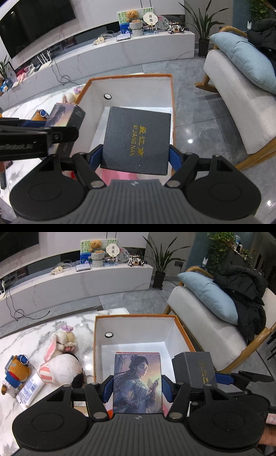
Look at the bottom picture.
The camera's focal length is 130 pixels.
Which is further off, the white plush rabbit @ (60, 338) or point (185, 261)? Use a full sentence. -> Given the white plush rabbit @ (60, 338) and point (185, 261), the farther one from the lens is point (185, 261).
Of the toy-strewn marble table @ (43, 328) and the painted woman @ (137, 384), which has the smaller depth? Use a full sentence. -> Out of the toy-strewn marble table @ (43, 328) and the painted woman @ (137, 384), closest to the camera is the painted woman.
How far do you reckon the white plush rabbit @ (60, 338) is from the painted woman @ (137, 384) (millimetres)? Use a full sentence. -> Going straight from the white plush rabbit @ (60, 338) to the painted woman @ (137, 384) covers 252 millimetres.
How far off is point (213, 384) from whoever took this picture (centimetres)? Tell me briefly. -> Along the camera's viewing axis, point (213, 384) is 18 centimetres out.
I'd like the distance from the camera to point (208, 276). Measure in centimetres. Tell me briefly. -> Point (208, 276) appears at a camera distance of 73 centimetres.
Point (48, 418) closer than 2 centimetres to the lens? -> No
